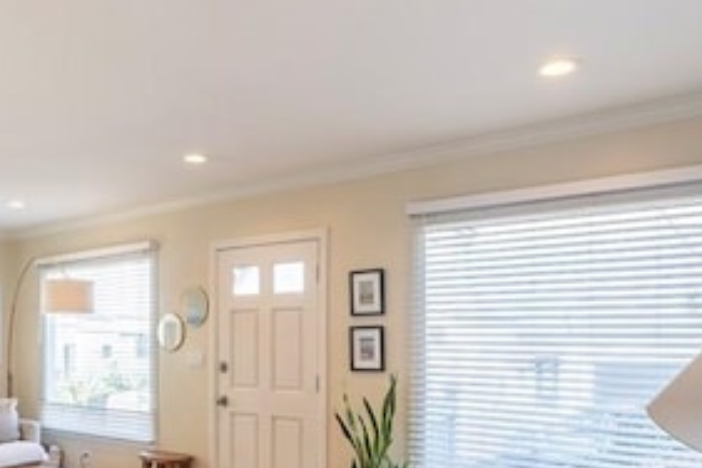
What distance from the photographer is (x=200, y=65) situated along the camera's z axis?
9.00 feet

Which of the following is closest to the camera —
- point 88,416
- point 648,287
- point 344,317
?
point 648,287

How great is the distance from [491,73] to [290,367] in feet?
7.61

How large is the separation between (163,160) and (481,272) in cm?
200

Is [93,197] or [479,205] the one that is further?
[93,197]

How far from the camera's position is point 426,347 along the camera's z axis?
13.0 feet

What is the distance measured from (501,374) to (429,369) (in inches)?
16.5

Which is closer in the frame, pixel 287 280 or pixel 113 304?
pixel 287 280

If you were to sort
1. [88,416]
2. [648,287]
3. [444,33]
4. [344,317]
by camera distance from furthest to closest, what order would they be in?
[88,416] > [344,317] > [648,287] > [444,33]

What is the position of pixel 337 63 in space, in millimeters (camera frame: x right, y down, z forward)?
(-79, -652, 2805)

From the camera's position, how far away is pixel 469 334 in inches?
151

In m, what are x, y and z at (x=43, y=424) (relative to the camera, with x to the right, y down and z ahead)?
(-2.89, 1.77, 5.67)

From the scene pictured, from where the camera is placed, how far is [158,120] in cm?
336

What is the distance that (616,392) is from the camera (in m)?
3.41

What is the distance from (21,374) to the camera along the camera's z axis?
594 centimetres

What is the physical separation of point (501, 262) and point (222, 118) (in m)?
1.69

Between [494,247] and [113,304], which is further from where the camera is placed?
[113,304]

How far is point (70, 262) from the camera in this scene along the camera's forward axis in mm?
5686

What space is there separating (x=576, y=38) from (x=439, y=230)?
150cm

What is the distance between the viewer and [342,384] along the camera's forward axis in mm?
4175

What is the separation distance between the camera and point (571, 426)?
137 inches

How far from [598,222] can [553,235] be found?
0.71 feet

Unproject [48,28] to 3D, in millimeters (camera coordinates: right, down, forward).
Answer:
(-1081, -713, 2363)
